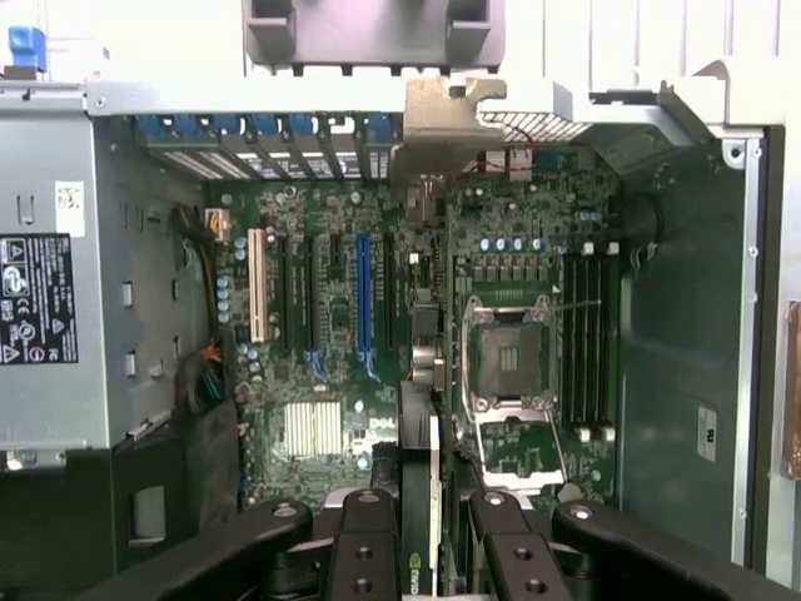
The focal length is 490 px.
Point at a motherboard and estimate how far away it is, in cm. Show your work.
Location: (468, 287)
Edge pixels: (225, 361), (616, 321)
Apparent span = sqrt((616 - 225)^2 + (361 - 321)^2) = 393 px
True span: about 31.1 cm
Distance from the camera = focal length * true span / apparent span = 490 * 31.1 / 393 = 38.8 cm
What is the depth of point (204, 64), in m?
0.394
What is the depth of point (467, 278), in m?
0.392
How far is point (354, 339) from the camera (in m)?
0.392
